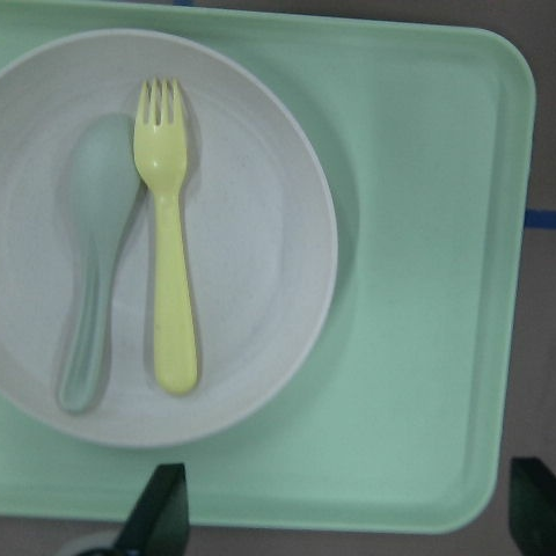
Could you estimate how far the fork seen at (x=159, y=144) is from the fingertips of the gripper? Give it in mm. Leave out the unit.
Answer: 175
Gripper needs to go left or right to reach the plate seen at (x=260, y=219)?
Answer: left
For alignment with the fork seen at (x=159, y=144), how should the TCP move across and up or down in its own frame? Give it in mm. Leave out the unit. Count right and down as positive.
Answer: (-82, -112)
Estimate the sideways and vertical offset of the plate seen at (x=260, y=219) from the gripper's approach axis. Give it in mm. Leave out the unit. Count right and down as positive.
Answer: (-36, -76)
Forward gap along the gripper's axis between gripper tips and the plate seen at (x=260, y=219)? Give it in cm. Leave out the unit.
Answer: 12.3
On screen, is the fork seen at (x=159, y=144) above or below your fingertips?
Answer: above
